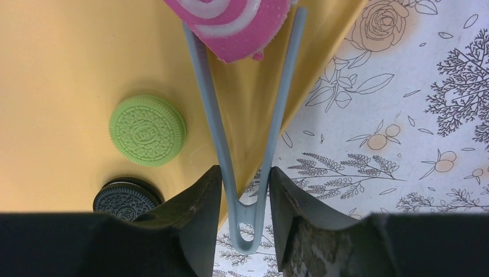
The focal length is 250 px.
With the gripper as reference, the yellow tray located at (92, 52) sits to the left.
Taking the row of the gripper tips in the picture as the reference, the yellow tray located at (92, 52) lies above it.
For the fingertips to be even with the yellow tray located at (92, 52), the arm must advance 4.5 centimetres.
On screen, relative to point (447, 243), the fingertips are higher.
